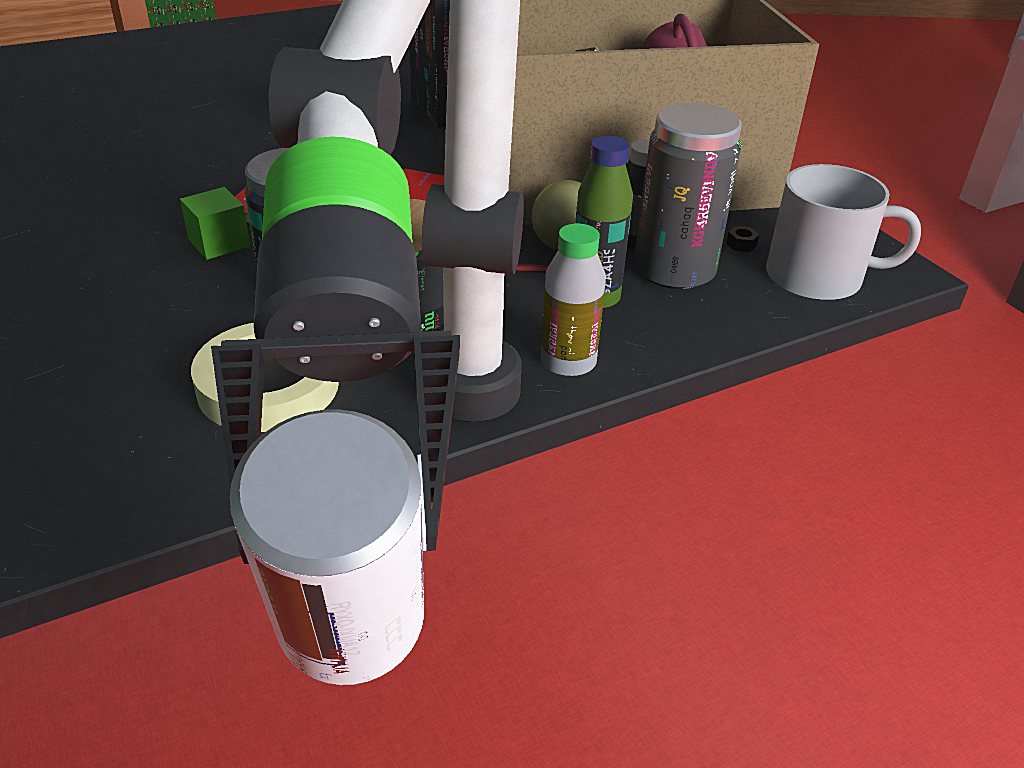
Of the nut at pixel (742, 239) and the bottle at pixel (573, 303), the one in front from the camera's view is the bottle.
The estimated distance from the nut at pixel (742, 239) to the jar at pixel (687, 194) is 0.136 m.
From the lens, the spot at pixel (522, 253) is about 0.898 m away.
